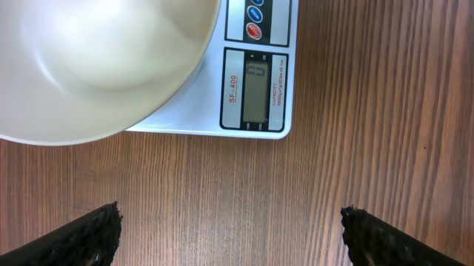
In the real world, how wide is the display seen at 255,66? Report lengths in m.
0.019 m
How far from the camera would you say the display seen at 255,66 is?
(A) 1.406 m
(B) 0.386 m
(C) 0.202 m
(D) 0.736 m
C
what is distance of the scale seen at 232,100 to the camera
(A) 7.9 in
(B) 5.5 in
A
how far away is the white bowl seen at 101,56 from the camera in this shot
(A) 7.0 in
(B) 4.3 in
A
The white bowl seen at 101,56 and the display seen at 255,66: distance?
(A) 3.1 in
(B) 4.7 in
B
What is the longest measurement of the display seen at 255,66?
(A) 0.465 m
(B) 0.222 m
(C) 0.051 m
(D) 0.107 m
C
